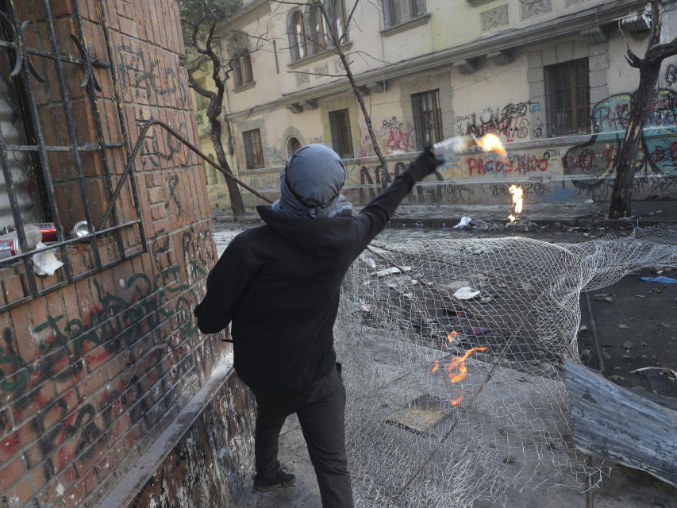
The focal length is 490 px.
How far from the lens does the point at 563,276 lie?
423cm

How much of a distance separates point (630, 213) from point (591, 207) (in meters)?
1.57

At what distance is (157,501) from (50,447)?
510 mm

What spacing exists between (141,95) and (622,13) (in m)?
10.4

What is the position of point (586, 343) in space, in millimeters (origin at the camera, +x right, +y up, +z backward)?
(2108, -761, -4147)

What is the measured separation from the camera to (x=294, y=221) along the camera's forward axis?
1.60 meters

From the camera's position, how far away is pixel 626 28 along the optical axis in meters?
9.46

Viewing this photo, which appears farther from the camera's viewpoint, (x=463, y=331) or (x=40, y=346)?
(x=463, y=331)

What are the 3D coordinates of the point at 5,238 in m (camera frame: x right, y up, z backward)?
(-1.01, 0.05, -1.48)

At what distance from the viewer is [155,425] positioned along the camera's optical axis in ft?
6.61

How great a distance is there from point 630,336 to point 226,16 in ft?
55.5

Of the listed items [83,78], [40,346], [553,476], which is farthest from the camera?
[553,476]

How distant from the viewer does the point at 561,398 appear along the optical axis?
2.97 meters

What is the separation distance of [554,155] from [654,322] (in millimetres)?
7509

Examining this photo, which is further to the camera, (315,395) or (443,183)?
(443,183)

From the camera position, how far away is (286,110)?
57.2 ft

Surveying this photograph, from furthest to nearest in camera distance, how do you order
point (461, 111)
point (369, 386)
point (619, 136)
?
point (461, 111), point (619, 136), point (369, 386)

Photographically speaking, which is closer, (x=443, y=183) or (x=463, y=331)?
(x=463, y=331)

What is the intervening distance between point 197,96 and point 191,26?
6732mm

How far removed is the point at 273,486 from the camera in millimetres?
2360

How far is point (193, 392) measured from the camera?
2.35 meters

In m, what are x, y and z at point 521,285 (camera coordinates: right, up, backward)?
(1.53, -0.26, -4.07)

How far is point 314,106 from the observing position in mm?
16282
